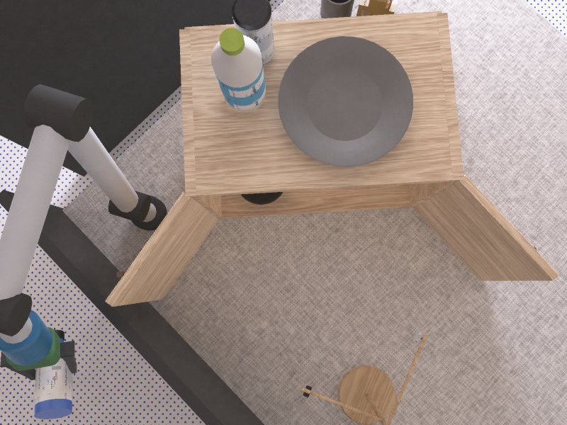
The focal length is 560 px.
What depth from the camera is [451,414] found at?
111.8 cm

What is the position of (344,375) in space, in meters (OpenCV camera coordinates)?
(0.122, 0.330, 1.130)

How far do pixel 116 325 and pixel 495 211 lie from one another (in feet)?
2.063

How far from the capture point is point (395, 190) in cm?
115.7

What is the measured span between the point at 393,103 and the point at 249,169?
23.9 cm

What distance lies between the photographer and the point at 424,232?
3.813 ft

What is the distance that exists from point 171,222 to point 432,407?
2.168ft

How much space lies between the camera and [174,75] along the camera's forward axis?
1867mm

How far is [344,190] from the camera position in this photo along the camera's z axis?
3.802 feet

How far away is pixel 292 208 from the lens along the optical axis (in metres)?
1.156

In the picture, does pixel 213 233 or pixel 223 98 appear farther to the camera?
pixel 213 233

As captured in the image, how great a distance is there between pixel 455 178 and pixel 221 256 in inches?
20.57

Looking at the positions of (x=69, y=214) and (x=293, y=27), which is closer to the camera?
(x=293, y=27)

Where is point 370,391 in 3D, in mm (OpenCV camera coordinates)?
(173, 356, 1112)

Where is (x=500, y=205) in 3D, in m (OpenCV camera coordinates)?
(0.453, -0.014, 1.166)

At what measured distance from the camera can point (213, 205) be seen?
1.037m

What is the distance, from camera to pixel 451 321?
3.739 ft

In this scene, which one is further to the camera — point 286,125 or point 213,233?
point 213,233

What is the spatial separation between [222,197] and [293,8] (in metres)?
0.446

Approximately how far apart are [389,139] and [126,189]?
1.417 feet

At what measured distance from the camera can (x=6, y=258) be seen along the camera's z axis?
672 mm
